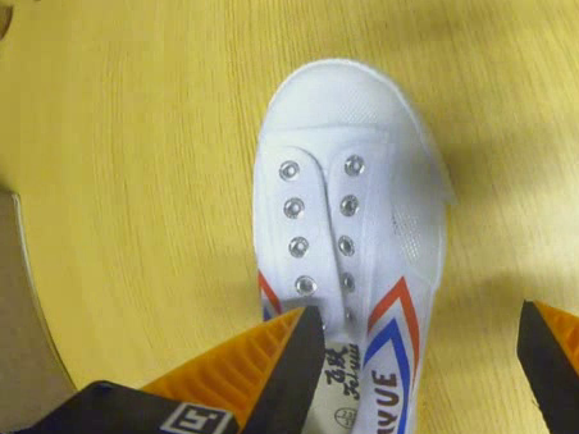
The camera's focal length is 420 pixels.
What's the depth to pixel (171, 150)?
27.3 centimeters

Checking: how far is pixel (516, 401) from the white shoe near (345, 236)?
14.1 centimeters

Is pixel (108, 347) or is pixel (516, 401) the farther one from the camera?
pixel (108, 347)

How far does the white shoe near (345, 236) lie from the point of view of this shot?
16.6 centimeters

From pixel (527, 65), how far is pixel (171, 150)?
22.5 centimeters

Depth of pixel (527, 65) from the viewer?
16.9 centimeters

Between pixel (441, 430) and pixel (507, 23), what's closest to the camera?
pixel (507, 23)

Could you tell me how far apart pixel (108, 347) and pixel (441, 430) really are?
27.3 centimeters

